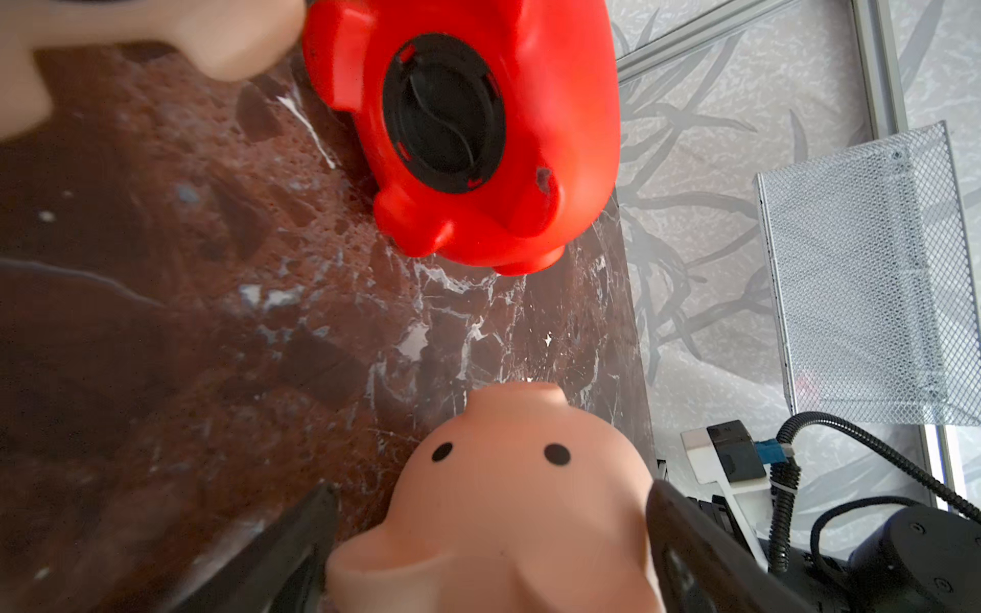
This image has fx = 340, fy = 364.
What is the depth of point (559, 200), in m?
0.110
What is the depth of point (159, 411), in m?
0.087
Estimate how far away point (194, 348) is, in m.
0.094
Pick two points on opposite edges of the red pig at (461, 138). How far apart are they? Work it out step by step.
Actual size ≈ 9.4 cm
Edge pixels: (358, 138), (621, 138)
Apparent size = 621 − 358 = 263 px
